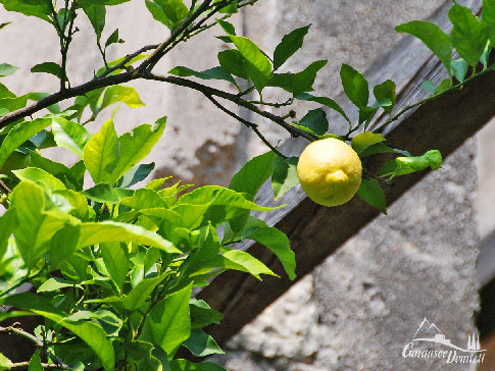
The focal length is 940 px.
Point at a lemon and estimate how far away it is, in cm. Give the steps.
Pixel: (330, 171)
Endpoints: (319, 141), (340, 204)
Span in pixels = √((340 − 319)² + (204 − 141)²) = 66 px
Actual span ≈ 7.0 cm
Depth = focal length × actual span / span in pixels = 940 × 7.0 / 66 = 99.7 cm
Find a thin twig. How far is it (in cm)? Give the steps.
Pixel: (247, 124)
Endpoints: (205, 94), (286, 157)
Span in pixels = √((286 − 205)² + (157 − 94)²) = 103 px
Actual span ≈ 11.3 cm
Depth = focal length × actual span / span in pixels = 940 × 11.3 / 103 = 103.1 cm
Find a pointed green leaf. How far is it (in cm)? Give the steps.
Pixel: (121, 235)
Endpoints: (81, 230), (180, 251)
Span in pixels = √((180 − 81)² + (251 − 230)²) = 101 px
Actual span ≈ 8.4 cm
Depth = focal length × actual span / span in pixels = 940 × 8.4 / 101 = 78.2 cm
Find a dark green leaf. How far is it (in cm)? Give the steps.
Pixel: (168, 321)
Endpoints: (156, 343), (190, 284)
Span in pixels = √((190 − 156)² + (343 − 284)²) = 68 px
Actual span ≈ 6.7 cm
Depth = focal length × actual span / span in pixels = 940 × 6.7 / 68 = 92.6 cm
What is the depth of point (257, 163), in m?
1.05
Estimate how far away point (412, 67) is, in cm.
121.5
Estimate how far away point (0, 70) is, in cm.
130.8
